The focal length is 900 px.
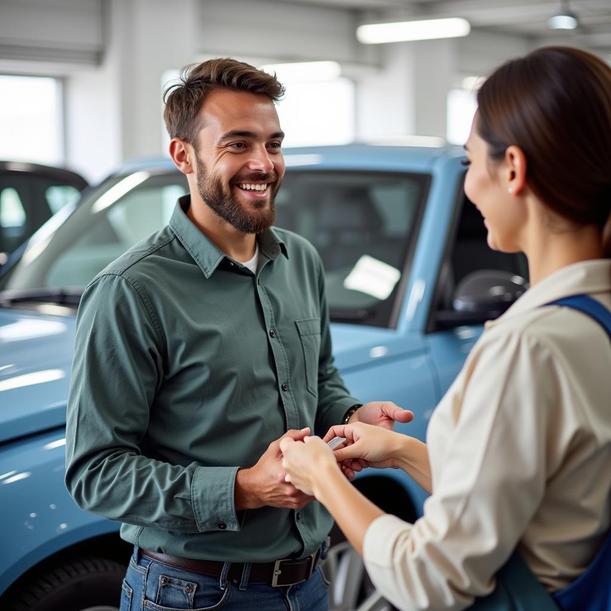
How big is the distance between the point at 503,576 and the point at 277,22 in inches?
487

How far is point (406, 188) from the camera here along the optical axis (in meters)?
3.21

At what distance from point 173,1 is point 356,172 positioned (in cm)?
825

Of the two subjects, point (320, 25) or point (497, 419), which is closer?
point (497, 419)

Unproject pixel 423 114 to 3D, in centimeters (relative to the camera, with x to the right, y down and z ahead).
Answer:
(194, -312, 1473)

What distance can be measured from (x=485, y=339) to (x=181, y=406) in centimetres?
72

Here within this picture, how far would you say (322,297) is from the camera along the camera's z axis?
2.18 metres

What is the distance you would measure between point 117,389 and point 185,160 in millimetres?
591

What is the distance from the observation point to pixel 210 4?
11.8 m

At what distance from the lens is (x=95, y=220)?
350 centimetres

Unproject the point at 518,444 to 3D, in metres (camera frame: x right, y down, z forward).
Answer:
(0.28, 0.18, 1.17)

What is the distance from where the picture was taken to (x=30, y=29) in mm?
9812

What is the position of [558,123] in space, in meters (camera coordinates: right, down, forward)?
(0.34, -0.25, 1.23)

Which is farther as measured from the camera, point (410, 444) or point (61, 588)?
point (61, 588)

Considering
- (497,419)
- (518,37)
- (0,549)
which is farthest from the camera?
(518,37)

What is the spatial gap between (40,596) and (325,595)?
2.11 feet

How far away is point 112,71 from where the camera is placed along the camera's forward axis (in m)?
10.5

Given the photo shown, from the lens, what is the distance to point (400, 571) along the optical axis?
48.2 inches

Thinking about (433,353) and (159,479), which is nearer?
(159,479)

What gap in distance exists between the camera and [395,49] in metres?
14.5

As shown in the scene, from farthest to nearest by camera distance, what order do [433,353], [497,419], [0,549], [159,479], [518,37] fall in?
[518,37] → [433,353] → [0,549] → [159,479] → [497,419]

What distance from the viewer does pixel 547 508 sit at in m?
1.22

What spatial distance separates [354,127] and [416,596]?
14.3 metres
